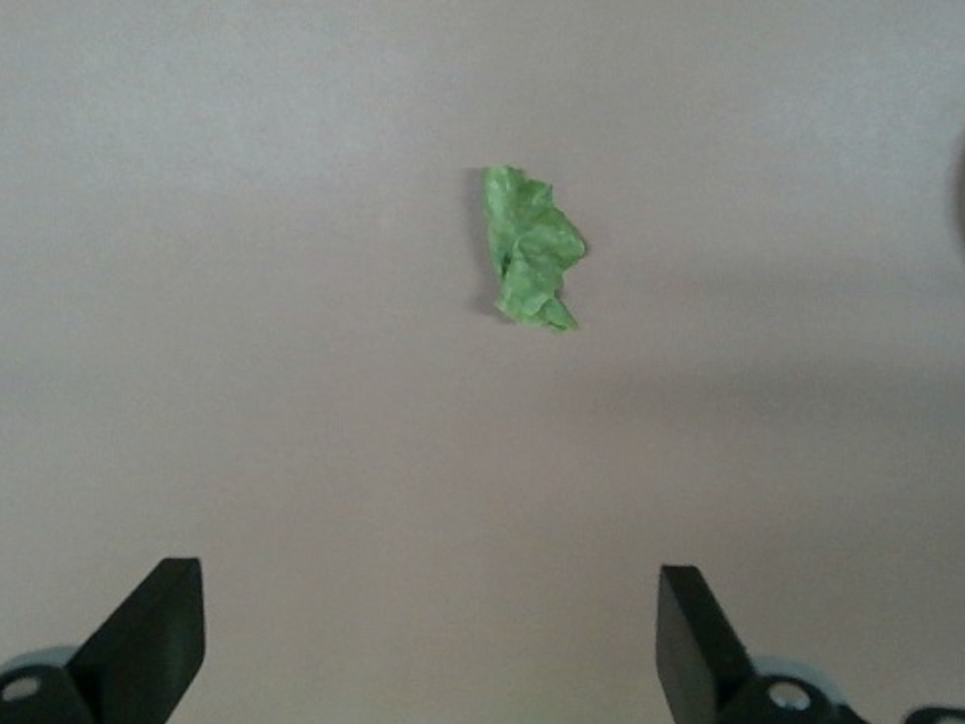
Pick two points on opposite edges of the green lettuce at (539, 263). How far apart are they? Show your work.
True span ≈ 11.8 cm
Opposite edges: (528, 178), (548, 326)
Apparent span = √((548 - 528)² + (326 - 178)²) = 149 px
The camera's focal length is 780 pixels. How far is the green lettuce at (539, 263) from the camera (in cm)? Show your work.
Distance from the camera = focal length × true span / apparent span = 780 × 11.8 / 149 = 61.8 cm
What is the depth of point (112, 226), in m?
0.628
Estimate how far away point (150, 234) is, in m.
0.629
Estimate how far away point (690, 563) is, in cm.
66.4
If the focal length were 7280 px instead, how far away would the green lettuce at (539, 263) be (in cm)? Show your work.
Distance from the camera = focal length × true span / apparent span = 7280 × 11.8 / 149 = 576.5 cm
